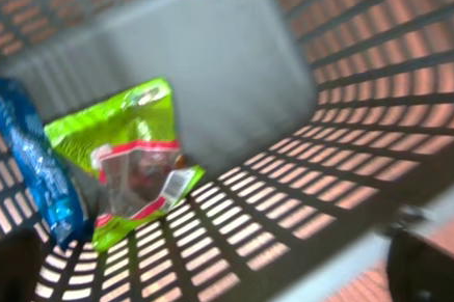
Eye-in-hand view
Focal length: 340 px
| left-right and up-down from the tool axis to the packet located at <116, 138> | 0.10 meters to the left, then 0.10 meters down |
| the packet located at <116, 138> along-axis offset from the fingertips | 0.25 meters |
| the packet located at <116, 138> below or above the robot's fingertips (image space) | above |
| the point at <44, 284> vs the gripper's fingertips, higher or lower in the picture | lower |
